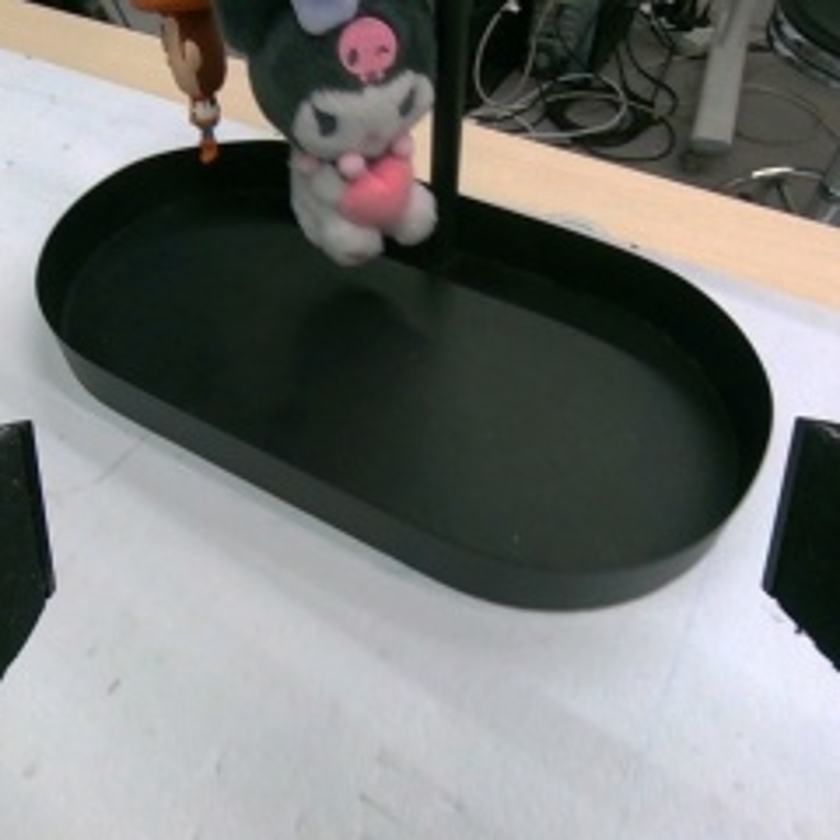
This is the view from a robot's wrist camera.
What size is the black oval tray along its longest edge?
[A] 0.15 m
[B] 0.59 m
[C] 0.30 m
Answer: [C] 0.30 m
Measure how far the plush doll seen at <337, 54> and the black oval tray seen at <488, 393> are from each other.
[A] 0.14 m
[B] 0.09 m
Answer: [A] 0.14 m
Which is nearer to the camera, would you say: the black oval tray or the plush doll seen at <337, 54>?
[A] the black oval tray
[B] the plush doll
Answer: [B] the plush doll
